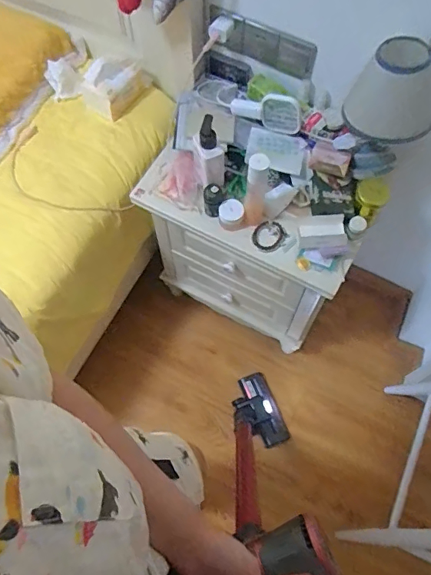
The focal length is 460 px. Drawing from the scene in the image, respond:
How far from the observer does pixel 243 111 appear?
1.082 m

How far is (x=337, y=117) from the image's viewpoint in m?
1.047

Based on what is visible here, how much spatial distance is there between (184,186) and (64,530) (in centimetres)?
89.6

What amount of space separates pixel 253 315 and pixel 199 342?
0.702 ft

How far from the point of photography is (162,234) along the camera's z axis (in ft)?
4.106

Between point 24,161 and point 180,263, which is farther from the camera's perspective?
point 180,263

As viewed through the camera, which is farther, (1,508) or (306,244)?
(306,244)

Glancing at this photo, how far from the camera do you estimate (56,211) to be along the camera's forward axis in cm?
111.4

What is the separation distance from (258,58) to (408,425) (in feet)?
3.525

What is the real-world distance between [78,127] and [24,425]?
1.114 m

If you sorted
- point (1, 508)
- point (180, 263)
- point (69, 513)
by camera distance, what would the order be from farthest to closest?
point (180, 263) → point (69, 513) → point (1, 508)

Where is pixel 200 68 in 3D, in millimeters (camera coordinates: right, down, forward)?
(-35, -509, 1128)

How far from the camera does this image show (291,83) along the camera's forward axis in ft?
3.489

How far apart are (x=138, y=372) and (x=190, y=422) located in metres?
0.232

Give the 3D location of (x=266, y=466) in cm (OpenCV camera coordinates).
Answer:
(15.2, 53.8, 131.8)

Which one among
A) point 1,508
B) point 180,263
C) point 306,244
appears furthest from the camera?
point 180,263

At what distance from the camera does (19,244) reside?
1.085m

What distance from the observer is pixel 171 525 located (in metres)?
0.410

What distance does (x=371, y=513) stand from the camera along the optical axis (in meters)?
1.163

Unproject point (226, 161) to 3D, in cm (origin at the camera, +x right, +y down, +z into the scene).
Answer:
(2.5, -28.2, 106.9)

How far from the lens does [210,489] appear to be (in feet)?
4.172

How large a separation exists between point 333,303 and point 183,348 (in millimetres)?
514
